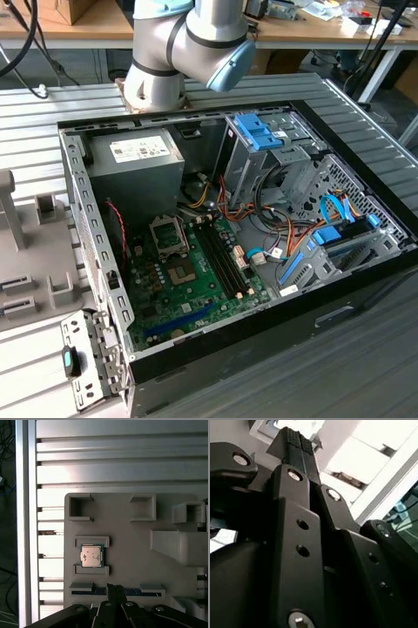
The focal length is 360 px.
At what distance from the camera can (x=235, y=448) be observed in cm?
11.7

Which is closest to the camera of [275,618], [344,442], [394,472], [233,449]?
[275,618]

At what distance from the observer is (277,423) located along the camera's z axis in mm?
259

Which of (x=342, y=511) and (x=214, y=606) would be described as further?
(x=342, y=511)

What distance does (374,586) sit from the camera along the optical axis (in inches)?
3.50

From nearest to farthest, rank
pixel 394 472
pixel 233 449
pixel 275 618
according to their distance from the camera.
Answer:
pixel 275 618, pixel 233 449, pixel 394 472

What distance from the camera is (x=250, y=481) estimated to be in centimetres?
11.2

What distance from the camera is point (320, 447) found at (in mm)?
280

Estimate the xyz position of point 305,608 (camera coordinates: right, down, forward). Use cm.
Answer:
(-0.2, 1.6, 7.2)

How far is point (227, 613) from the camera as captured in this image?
0.070 metres

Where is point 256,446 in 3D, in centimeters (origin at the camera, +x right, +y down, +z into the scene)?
(-4.6, -6.3, 28.5)

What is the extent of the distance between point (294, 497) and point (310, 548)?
2.6 centimetres

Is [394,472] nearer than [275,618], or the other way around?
[275,618]

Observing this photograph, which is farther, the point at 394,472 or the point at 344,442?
the point at 394,472

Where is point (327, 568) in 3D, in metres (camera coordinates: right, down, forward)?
(0.003, 0.012, 0.103)

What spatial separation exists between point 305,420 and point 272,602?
0.695ft

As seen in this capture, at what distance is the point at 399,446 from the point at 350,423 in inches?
2.15

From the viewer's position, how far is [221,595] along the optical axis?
7.2 centimetres

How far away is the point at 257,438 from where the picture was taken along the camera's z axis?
26.7cm

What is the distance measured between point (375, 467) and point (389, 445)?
2.3 cm

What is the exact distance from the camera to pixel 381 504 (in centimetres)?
34.7

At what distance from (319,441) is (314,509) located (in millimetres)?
168
